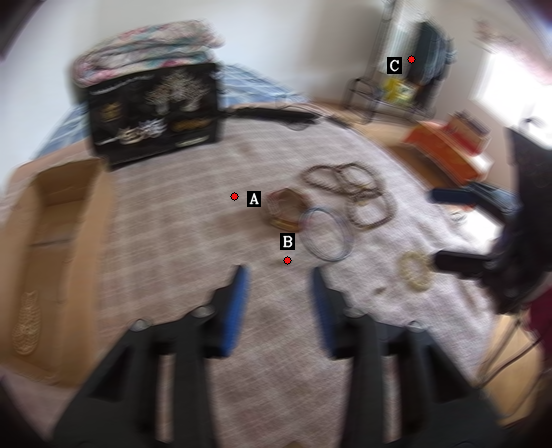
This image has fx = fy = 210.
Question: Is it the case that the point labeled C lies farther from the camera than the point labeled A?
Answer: yes

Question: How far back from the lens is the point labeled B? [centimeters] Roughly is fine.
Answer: 22 centimetres

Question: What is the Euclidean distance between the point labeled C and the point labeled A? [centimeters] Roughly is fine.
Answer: 237 centimetres

